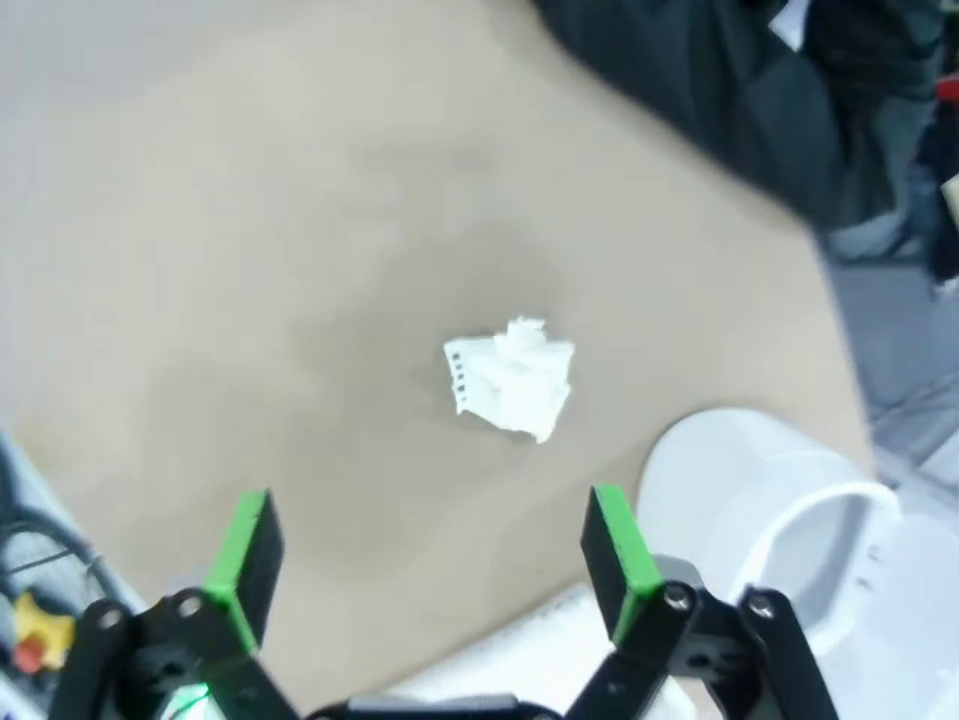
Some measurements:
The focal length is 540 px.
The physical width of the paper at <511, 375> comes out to 8.2 centimetres.
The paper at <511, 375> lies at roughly 33.6 centimetres from the camera.
